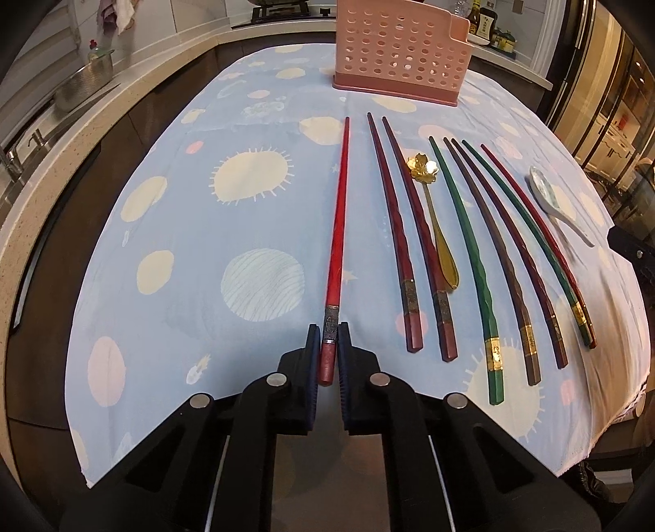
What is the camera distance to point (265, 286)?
13.9 cm

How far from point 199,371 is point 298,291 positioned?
71 millimetres

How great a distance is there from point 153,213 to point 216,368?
13.9 centimetres

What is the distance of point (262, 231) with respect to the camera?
0.158m

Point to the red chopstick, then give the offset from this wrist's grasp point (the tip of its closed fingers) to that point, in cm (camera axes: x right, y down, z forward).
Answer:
[338,242], offset (0.7, -4.9, 2.2)

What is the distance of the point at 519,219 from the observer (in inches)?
6.81

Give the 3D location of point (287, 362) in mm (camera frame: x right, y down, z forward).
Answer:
(-16, 38, 93)

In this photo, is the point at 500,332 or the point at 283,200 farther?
the point at 283,200

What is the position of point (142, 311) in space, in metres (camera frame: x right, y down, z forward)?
(-0.119, 0.029, 0.128)

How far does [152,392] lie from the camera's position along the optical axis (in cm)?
10.4

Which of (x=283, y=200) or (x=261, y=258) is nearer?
(x=261, y=258)

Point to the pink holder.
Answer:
[399,49]

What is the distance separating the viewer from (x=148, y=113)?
1.121 feet

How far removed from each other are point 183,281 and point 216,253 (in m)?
0.028

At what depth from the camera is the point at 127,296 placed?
5.20 inches

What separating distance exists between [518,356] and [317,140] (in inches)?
9.11

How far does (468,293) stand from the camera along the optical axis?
0.455 ft

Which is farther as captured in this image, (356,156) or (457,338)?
(356,156)

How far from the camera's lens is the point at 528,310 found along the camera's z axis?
0.131 m
